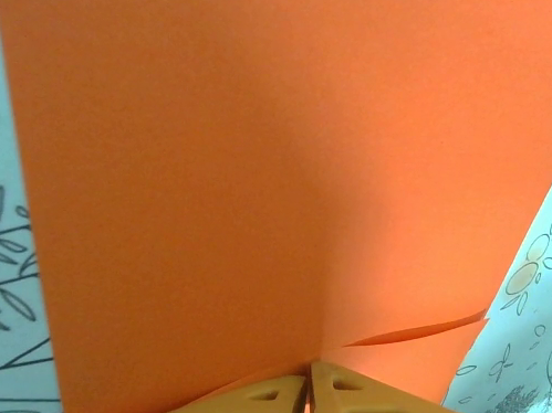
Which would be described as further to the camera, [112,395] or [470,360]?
[470,360]

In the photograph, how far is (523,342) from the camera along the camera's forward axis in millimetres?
143

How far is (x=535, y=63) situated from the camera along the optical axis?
7.8cm

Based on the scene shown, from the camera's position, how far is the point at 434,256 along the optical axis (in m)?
0.091

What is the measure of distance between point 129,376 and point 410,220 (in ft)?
0.182

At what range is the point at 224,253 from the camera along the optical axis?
0.064 metres

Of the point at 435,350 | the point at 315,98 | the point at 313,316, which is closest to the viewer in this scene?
the point at 315,98

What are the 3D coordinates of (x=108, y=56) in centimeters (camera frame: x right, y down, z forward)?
(-1.7, -1.6, 4.6)

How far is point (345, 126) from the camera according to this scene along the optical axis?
0.212ft

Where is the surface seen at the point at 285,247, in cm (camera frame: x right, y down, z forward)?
(0.2, 0.7, 7.0)

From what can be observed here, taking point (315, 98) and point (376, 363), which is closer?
point (315, 98)

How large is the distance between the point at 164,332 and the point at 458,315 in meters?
0.077

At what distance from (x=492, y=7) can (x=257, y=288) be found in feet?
0.190

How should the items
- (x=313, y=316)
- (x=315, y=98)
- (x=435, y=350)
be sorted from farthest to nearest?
(x=435, y=350)
(x=313, y=316)
(x=315, y=98)

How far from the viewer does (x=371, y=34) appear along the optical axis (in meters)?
0.060

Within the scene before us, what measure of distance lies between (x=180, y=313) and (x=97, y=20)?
4.1cm

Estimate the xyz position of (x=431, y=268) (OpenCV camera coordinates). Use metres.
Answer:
(0.034, 0.014, 0.092)

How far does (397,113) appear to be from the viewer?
6.8 cm

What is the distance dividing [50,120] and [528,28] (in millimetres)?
75

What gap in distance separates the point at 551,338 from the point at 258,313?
138 mm

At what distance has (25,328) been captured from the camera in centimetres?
5.6

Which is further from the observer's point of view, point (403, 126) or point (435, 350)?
point (435, 350)

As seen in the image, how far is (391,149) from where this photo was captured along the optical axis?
71 millimetres
